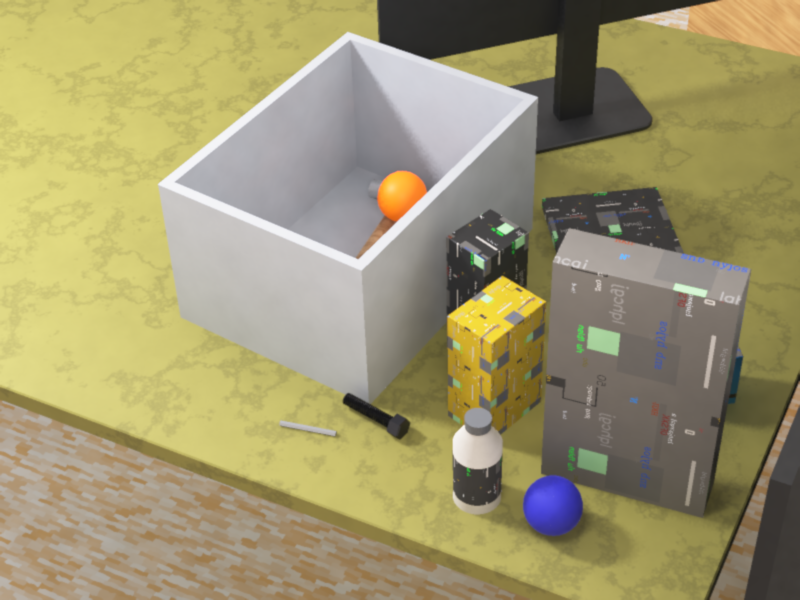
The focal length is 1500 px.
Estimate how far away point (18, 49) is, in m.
2.451
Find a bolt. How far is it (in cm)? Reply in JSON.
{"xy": [379, 416], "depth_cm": 179.4}
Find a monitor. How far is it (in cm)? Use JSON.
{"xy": [499, 22], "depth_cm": 212.7}
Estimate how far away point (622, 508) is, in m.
1.703
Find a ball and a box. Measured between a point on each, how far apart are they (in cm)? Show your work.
Ball: at (552, 505), depth ≈ 163.3 cm
Box: at (640, 369), depth ≈ 157.6 cm
Difference across the image ≈ 17.4 cm
Depth difference = 163.3 − 157.6 = 5.7 cm
Straight-line distance = √(difference across the image² + depth difference²) = √(17.4² + 5.7²) = 18.3 cm
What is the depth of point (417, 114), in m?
2.053
